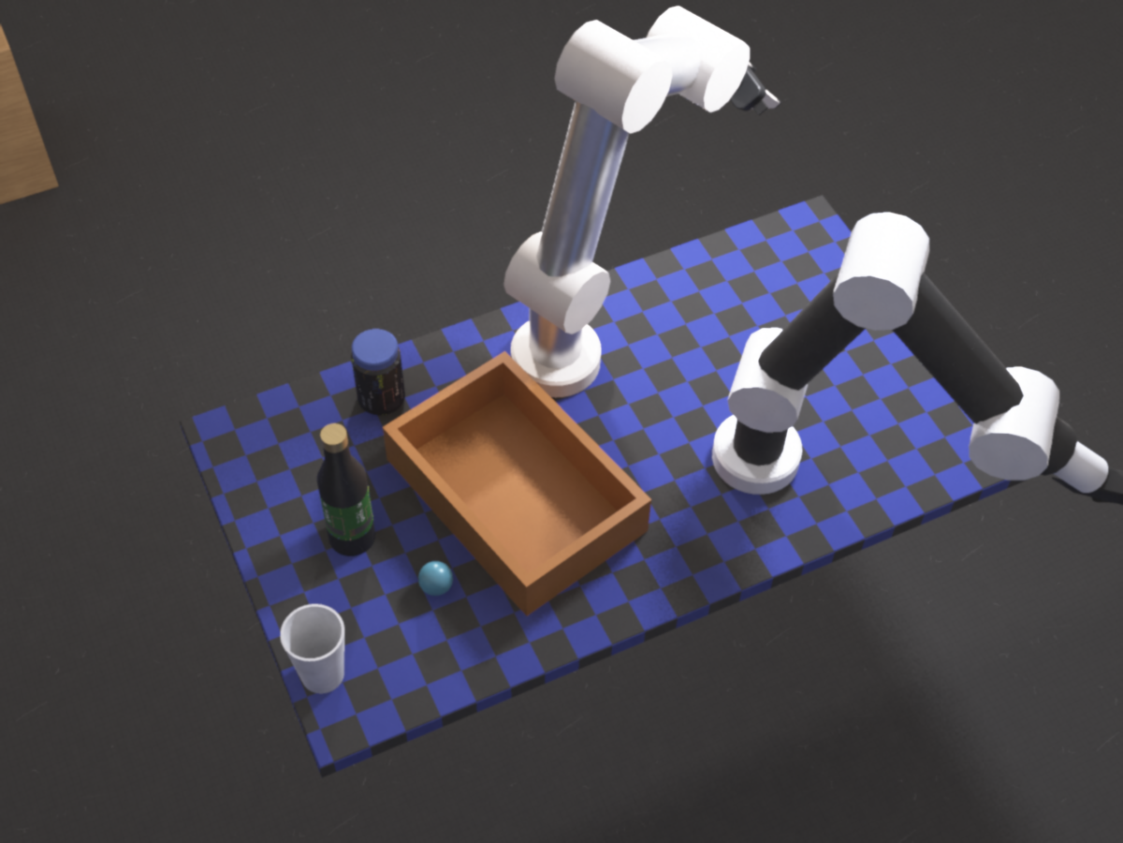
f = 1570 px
Input: How far off is the bottle at (x=344, y=495) from the ball at (x=435, y=578) in centimeters?
Output: 16 cm
Input: Estimate, in the real 3D scene, the distance from the point at (x=36, y=174) to the jar at (x=377, y=372). Give it in centimeters.
Output: 147 cm
Input: Is the bottle at (x=344, y=495) less than 500 cm from the camera?
Output: Yes
Input: Is distance camera to the cup at (x=313, y=642) smaller than 90 cm?
Output: No
Input: depth of the ball at (x=435, y=578)
Give it in centimeters.
Output: 195 cm
Input: What distance is the jar at (x=377, y=372) from the camera at in centimeters?
Output: 205 cm
